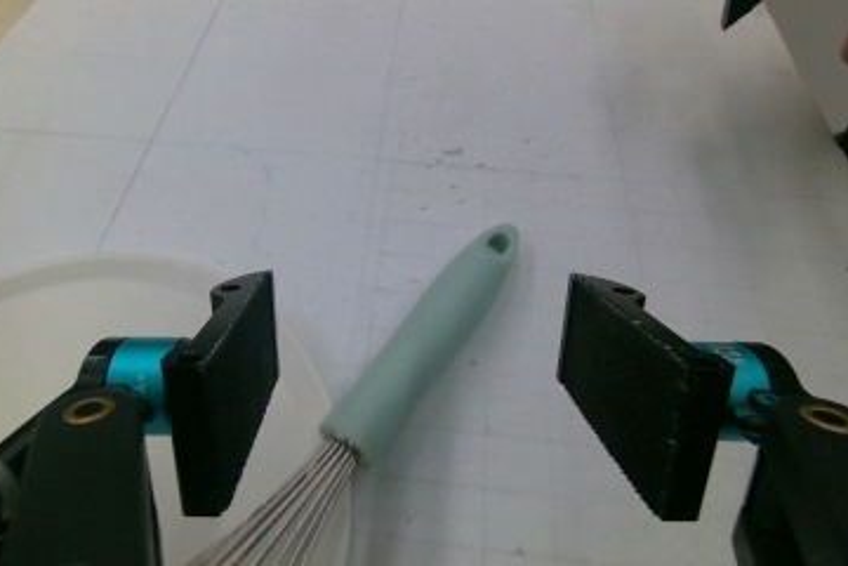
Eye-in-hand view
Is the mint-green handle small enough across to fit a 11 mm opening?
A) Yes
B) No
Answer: B)
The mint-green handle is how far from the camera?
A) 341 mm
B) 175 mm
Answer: B)
